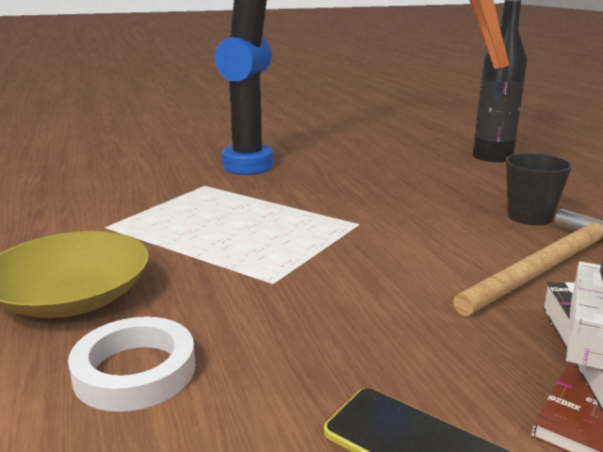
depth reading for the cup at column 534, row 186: 83.3 centimetres
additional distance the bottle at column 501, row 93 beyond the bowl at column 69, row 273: 36.6 centimetres
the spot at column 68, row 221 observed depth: 87.9 centimetres
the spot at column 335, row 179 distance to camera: 105.0 centimetres
